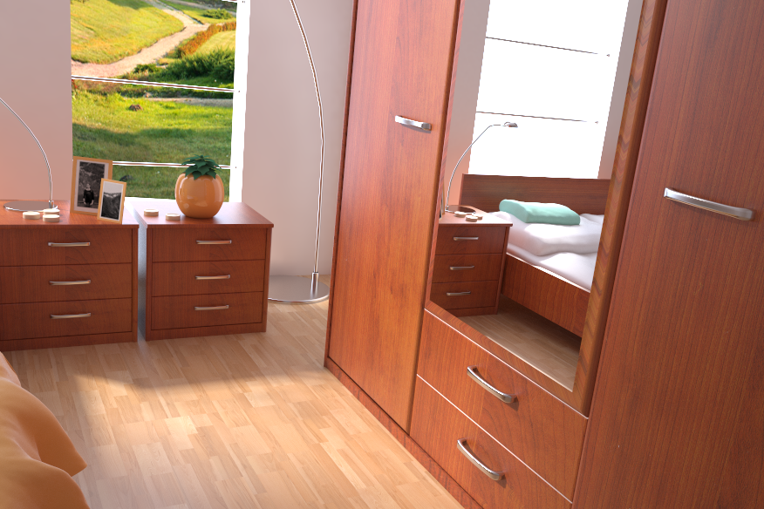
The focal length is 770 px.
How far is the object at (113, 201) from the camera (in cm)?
257.4
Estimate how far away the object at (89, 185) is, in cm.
262.7
